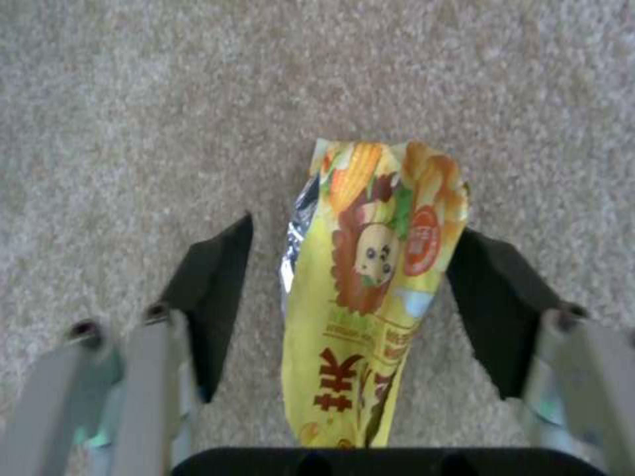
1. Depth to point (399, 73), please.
Approximately 15.0 centimeters.
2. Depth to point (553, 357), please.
Approximately 7.6 centimeters.
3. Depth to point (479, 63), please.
Approximately 14.5 centimeters.
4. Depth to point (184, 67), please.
Approximately 17.2 centimeters.
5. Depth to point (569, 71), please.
Approximately 13.8 centimeters.
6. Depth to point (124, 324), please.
Approximately 16.1 centimeters.
